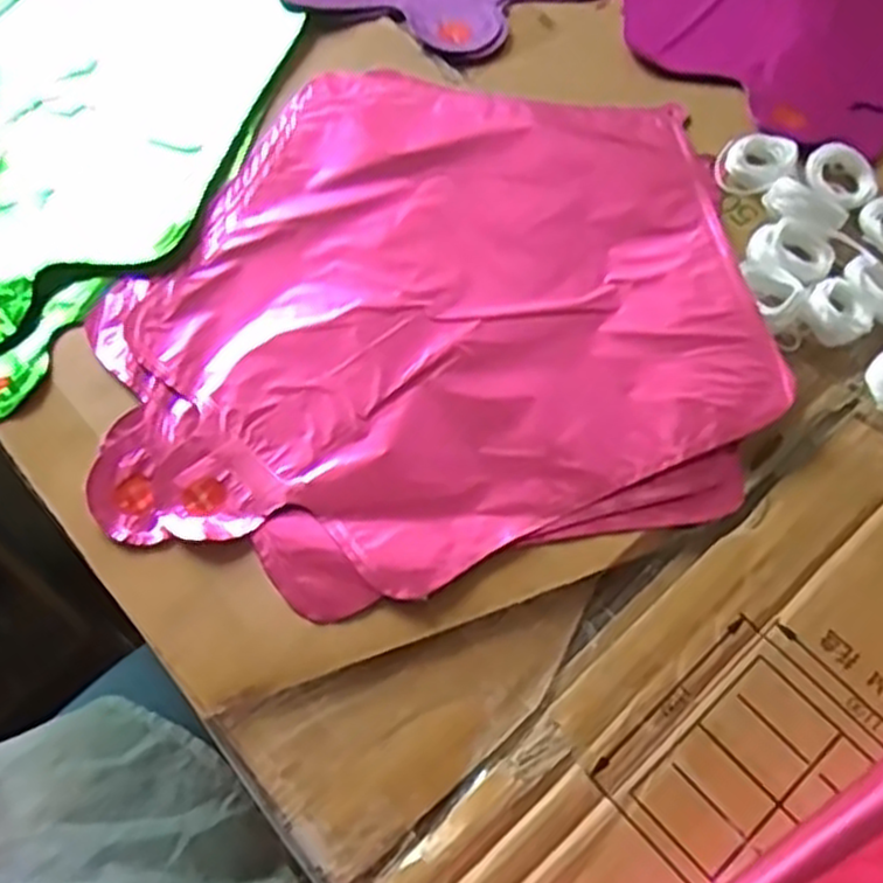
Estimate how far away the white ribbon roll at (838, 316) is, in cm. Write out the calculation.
Endpoints: (817, 283), (853, 341)
Actual span ≈ 2.6 cm
Span in the image = sqrt((853 - 817)^2 + (341 - 283)^2) = 68 px
Focal length ≈ 880 px
Depth = focal length * actual span / span in the image = 880 * 2.6 / 68 = 33.6 cm
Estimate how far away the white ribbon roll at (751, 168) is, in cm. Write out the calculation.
Endpoints: (714, 164), (796, 164)
Actual span ≈ 3.5 cm
Span in the image = 796 - 714 = 82 px
Depth = focal length * actual span / span in the image = 880 * 3.5 / 82 = 37.6 cm
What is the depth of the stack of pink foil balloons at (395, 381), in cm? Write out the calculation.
Endpoints: (98, 354), (785, 359)
Actual span ≈ 27.1 cm
Span in the image = sqrt((785 - 98)^2 + (359 - 354)^2) = 687 px
Depth = focal length * actual span / span in the image = 880 * 27.1 / 687 = 34.7 cm
